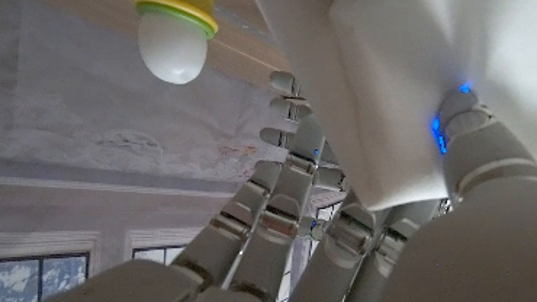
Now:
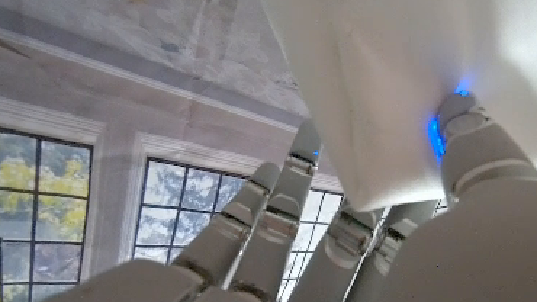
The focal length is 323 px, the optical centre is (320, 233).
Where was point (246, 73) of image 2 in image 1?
[51, 139]
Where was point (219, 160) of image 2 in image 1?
[35, 244]
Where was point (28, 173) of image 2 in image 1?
out of view
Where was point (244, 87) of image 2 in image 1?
[53, 156]
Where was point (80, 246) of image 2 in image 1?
out of view
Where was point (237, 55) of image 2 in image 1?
[33, 122]
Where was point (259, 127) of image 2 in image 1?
[85, 195]
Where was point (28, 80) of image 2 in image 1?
out of view
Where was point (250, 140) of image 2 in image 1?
[75, 212]
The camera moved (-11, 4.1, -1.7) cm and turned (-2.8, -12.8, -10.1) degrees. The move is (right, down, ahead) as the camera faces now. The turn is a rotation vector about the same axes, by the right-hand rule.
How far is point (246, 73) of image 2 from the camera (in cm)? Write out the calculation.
Match in image 1: (51, 139)
Lens distortion: small, but non-square pixels can throw off triangulation
Depth by eye ≈ 50.0 cm
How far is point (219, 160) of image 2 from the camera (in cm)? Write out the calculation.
Match in image 1: (35, 244)
Lens distortion: small, but non-square pixels can throw off triangulation
Depth by eye ≈ 52.5 cm
